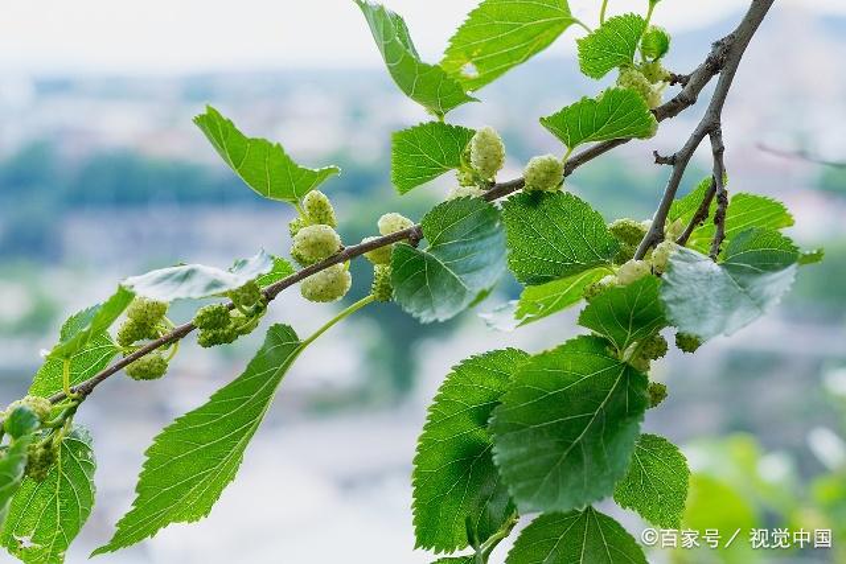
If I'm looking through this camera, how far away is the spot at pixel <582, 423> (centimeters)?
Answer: 47.1 centimeters
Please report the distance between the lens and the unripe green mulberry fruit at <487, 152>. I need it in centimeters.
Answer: 52.0 centimeters
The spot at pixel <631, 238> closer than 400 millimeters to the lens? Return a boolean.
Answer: false
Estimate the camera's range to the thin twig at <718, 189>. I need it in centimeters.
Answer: 51.9 centimeters
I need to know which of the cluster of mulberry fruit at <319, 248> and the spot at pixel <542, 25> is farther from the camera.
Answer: the spot at pixel <542, 25>
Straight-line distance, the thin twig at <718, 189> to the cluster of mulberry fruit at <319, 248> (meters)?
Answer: 0.147 meters
